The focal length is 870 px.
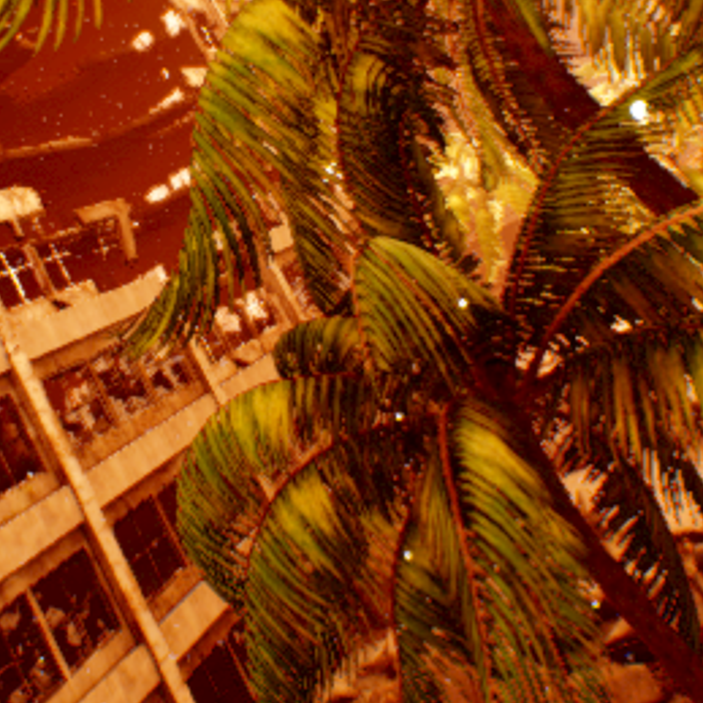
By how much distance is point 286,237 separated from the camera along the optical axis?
25799 mm

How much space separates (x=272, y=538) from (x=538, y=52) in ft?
12.7

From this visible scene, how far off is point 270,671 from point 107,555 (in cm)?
1134

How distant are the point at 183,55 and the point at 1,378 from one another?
870 inches

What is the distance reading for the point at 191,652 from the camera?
1707 centimetres

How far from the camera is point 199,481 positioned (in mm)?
5369

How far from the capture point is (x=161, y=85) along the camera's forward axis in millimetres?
34859

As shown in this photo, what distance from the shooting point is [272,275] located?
2433cm

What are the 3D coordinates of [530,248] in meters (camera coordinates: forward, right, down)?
(5.52, 1.04, -0.68)

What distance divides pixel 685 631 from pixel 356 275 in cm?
346

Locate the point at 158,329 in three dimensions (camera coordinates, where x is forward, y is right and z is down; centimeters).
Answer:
(550, -127, -17)

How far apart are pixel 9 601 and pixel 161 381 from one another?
366 inches

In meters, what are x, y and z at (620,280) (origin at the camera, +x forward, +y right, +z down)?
(4.79, 1.34, -0.42)

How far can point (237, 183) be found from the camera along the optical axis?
18.2 ft

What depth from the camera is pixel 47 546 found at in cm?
1506

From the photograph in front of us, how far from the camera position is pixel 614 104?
5.33 m

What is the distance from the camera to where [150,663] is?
16.0m

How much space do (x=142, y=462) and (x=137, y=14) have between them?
78.8 feet
